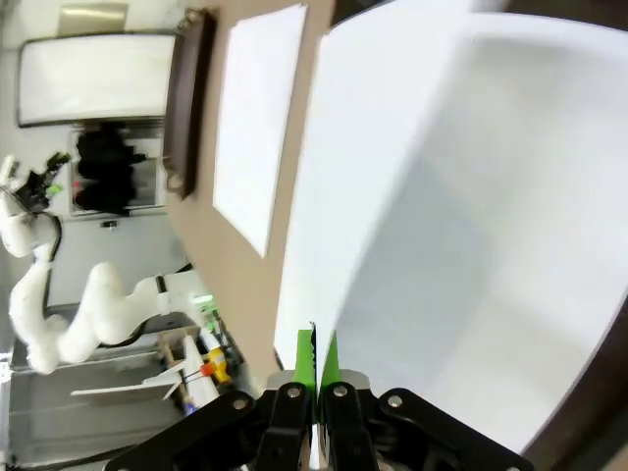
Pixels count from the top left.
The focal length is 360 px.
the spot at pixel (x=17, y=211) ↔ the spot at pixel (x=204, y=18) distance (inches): 25.0
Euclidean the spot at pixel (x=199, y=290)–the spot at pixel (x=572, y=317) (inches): 37.3
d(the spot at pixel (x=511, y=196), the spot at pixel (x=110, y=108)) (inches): 160.5
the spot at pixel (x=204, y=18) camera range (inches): 20.4
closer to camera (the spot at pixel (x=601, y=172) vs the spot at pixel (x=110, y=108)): spot at pixel (x=601, y=172)
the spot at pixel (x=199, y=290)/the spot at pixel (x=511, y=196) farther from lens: spot at pixel (x=199, y=290)
